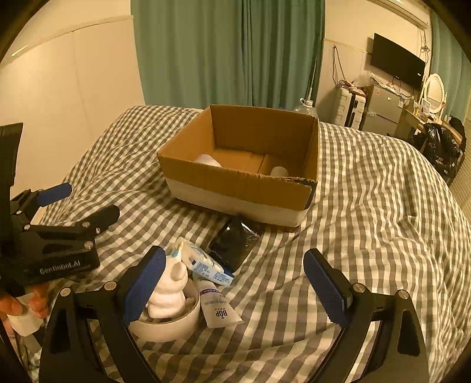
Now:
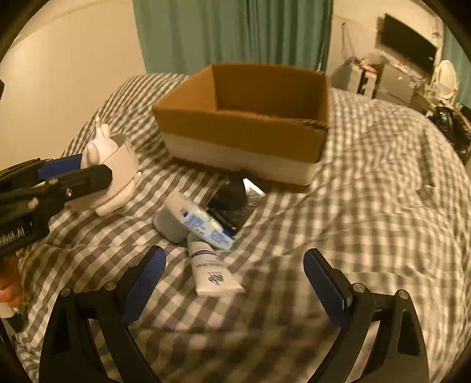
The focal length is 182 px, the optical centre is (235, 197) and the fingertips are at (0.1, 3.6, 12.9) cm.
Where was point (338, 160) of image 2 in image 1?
[325, 200]
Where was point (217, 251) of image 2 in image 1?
[220, 287]
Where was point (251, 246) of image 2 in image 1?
[248, 282]
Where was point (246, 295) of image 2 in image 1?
[246, 324]
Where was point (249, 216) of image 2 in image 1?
[246, 255]
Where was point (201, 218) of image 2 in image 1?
[206, 264]
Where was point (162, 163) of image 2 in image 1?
[165, 202]
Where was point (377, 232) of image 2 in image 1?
[357, 267]
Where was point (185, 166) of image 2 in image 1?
[187, 207]
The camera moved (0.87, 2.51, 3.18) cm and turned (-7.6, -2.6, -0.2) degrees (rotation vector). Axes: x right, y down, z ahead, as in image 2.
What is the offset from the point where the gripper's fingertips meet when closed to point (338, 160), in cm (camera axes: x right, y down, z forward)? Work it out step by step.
Match in image 1: (325, 200)
Lens distortion: too large to triangulate
Estimated depth ≈ 24.7 cm
Right of the camera ≈ 16.2 cm
Down from the camera ≈ -5.8 cm
From the fingertips = (right, down, depth) − fingertips = (16.2, -5.8, 24.7) − (0.1, 3.6, 12.9) = (16.1, -9.4, 11.8) cm
Between the fingers? no
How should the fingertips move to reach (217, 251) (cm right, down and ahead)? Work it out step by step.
Match in image 1: (220, 287)
Lens distortion: too large to triangulate
Estimated depth ≈ 18.1 cm
Right of the camera = (x − centre x) × depth / focal length = (217 − 235) × 18.1 / 182 = -1.8 cm
Down from the camera = (y − centre y) × depth / focal length = (251 − 197) × 18.1 / 182 = 5.4 cm
From the fingertips = (right, down, depth) − fingertips = (-1.8, 5.4, 18.1) − (0.1, 3.6, 12.9) = (-1.9, 1.8, 5.2) cm
Between the fingers? no
